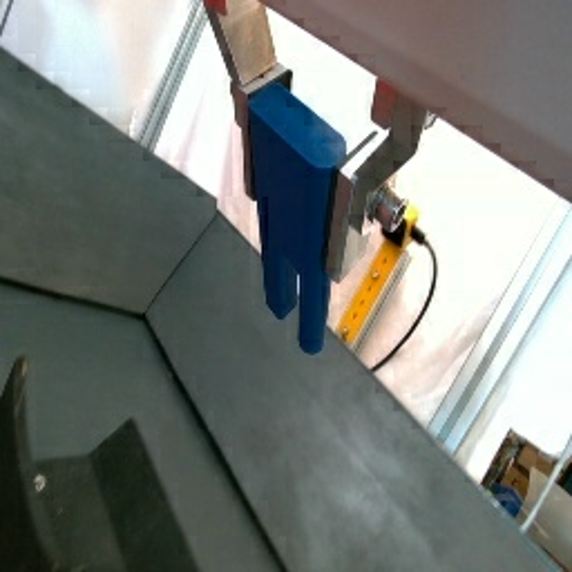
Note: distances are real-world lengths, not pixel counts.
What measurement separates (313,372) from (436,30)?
41.5 cm

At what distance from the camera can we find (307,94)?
72.3 centimetres

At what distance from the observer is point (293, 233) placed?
0.135 metres

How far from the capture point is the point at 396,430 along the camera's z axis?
41.5cm

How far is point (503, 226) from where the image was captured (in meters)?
0.489

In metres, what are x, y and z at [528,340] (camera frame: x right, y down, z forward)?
(0.313, 0.050, 0.436)

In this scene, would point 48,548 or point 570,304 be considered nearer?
point 48,548

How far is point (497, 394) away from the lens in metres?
0.443

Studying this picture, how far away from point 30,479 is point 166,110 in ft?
3.084

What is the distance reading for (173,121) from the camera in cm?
97.7

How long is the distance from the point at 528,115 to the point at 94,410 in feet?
1.238

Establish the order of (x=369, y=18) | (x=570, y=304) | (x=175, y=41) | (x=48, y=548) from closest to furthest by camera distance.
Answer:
1. (x=369, y=18)
2. (x=48, y=548)
3. (x=570, y=304)
4. (x=175, y=41)

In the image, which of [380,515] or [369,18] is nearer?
[369,18]

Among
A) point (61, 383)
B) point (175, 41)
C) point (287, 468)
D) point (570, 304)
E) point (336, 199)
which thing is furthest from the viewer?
point (175, 41)

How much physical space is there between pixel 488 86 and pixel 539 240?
1.571 feet

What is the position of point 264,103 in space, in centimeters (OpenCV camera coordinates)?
(-0.5, -4.9, 12.4)

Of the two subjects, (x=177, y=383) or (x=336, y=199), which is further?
(x=177, y=383)

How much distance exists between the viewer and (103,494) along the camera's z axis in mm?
272

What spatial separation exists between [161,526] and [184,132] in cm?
83.4

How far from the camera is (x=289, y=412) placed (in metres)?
0.429

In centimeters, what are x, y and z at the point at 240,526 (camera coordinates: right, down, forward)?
(-4.0, 18.1, 35.2)

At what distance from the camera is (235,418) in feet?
1.388

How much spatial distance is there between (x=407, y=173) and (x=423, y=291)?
0.152m
